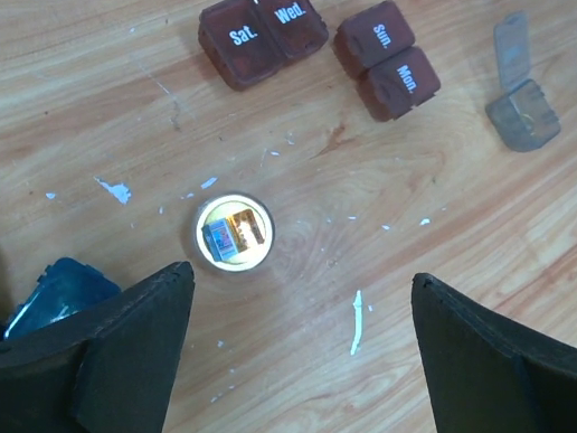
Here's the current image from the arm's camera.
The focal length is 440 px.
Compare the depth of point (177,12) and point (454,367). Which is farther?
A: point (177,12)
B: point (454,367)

A

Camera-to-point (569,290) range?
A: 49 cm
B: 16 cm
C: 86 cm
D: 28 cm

D

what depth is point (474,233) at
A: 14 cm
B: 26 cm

B

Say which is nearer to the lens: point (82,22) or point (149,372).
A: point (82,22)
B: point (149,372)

B

